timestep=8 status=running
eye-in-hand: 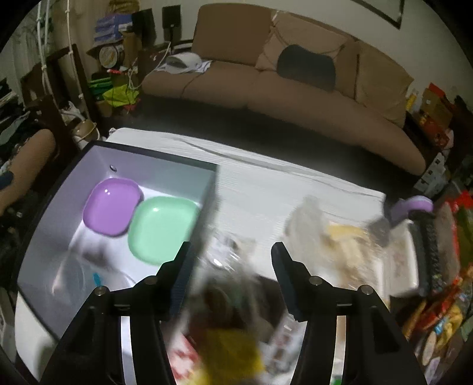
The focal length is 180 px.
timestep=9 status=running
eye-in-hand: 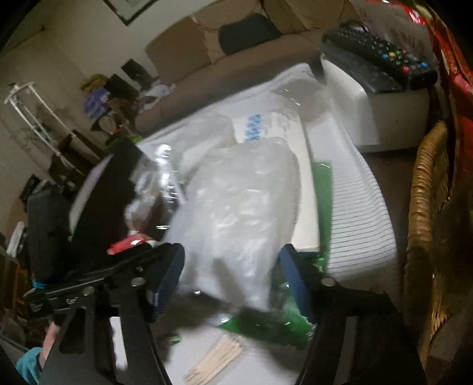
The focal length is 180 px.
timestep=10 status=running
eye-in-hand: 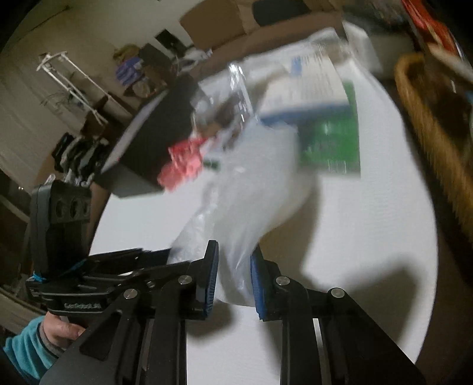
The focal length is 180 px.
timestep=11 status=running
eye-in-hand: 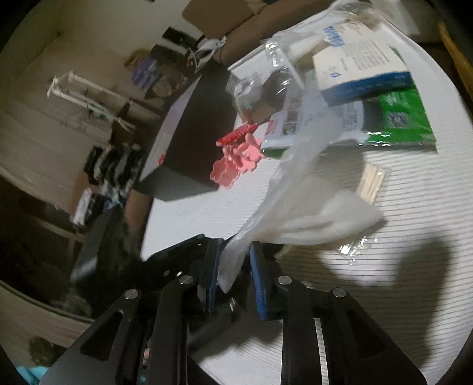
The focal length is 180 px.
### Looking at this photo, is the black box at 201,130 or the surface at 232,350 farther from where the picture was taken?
black box at 201,130

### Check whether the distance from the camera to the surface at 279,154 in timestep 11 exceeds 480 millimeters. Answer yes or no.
no

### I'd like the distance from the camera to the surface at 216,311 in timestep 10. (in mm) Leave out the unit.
177

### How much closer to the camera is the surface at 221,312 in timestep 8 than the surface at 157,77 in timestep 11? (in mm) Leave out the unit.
1312

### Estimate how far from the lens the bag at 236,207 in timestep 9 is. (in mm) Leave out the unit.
164

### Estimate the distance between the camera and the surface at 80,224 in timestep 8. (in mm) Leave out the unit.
288

